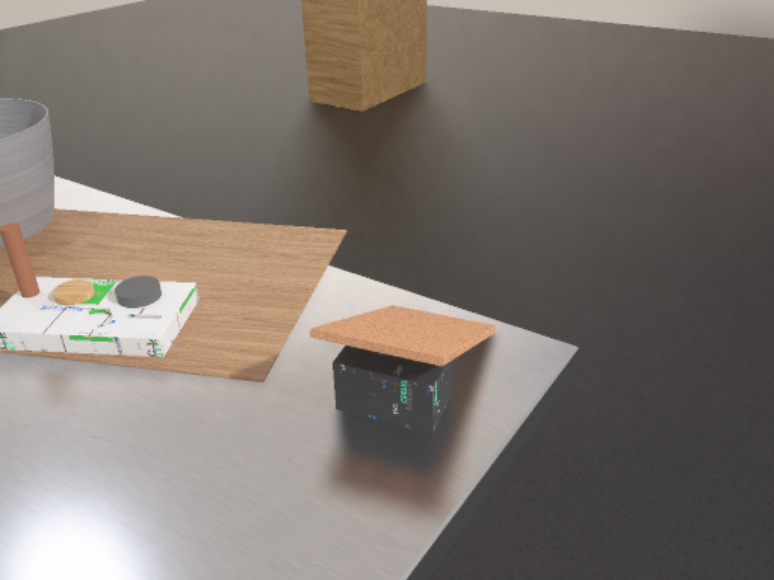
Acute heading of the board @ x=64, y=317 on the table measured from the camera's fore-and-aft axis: 83 degrees
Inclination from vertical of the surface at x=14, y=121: 8 degrees
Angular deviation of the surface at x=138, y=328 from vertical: 90 degrees
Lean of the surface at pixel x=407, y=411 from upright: 0 degrees
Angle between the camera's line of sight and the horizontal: 31 degrees
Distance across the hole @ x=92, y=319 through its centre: 1 inch
